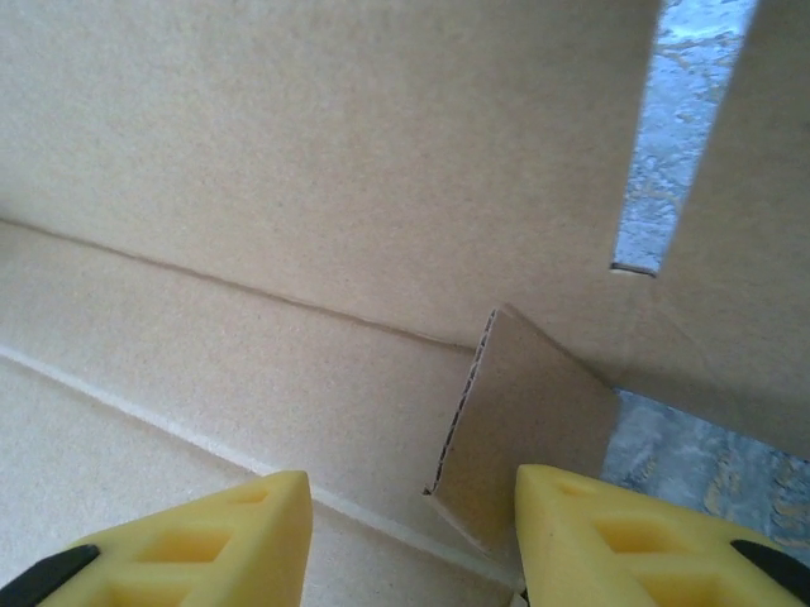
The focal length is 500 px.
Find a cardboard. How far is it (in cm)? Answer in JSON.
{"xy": [533, 405], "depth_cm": 10.3}
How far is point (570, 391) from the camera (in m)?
0.110
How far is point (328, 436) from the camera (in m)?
0.133
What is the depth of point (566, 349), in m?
0.110
